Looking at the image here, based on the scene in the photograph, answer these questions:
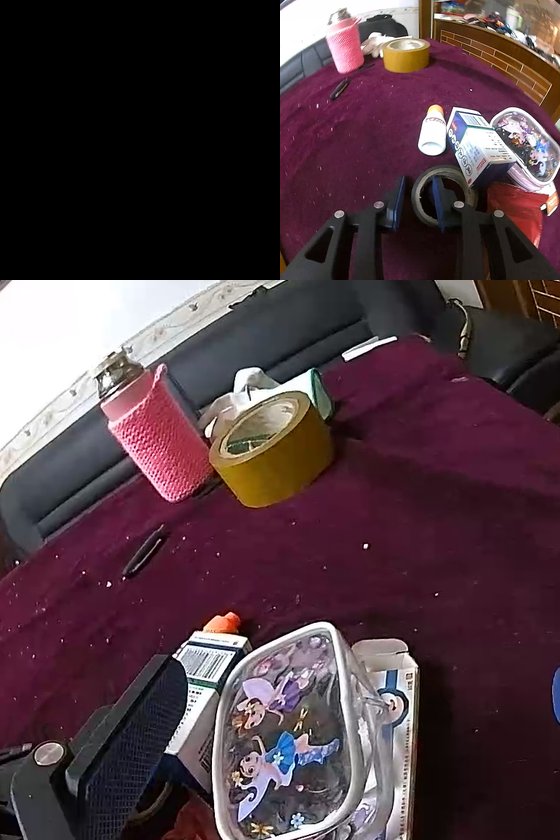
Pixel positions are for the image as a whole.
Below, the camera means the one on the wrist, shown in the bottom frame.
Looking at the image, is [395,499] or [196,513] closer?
[395,499]

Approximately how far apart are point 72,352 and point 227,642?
1690mm

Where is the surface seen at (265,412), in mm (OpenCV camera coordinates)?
(-17, -142, 415)

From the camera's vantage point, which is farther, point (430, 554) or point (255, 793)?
point (430, 554)

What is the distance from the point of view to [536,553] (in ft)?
0.632

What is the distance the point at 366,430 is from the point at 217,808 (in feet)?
1.054

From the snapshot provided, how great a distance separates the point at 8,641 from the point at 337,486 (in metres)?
0.489

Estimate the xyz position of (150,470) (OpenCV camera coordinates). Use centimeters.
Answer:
(-14.7, -9.7, 47.7)

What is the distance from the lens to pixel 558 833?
0.353ft

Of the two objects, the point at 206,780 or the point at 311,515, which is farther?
the point at 311,515

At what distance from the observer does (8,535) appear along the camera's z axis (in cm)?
159.5

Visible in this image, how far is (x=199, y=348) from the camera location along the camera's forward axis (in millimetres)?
1336

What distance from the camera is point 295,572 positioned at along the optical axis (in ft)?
0.967

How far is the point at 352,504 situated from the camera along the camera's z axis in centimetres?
31.3

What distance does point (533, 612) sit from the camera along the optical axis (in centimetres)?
17.3

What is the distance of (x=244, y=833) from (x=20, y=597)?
0.622 m

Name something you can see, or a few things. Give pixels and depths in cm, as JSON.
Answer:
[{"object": "cartoon pouch", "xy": [290, 748], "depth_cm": 14.8}, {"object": "dark sofa", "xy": [268, 335], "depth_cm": 129.1}]

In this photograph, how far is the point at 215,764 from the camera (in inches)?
6.53
